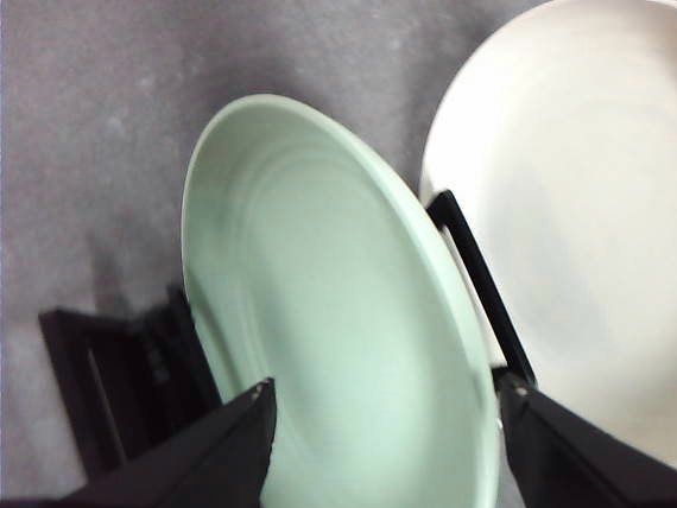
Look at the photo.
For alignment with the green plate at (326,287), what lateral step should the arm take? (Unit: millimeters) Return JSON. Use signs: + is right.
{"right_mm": -26}
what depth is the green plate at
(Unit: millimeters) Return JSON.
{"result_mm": 226}
